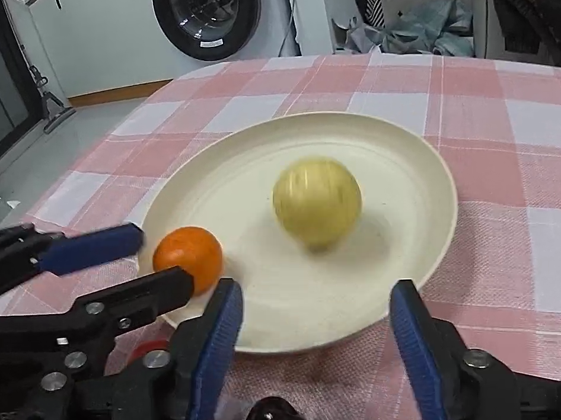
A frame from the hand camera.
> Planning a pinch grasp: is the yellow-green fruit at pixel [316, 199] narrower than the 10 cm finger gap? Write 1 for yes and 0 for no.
1
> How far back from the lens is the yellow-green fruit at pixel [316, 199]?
18.2 cm
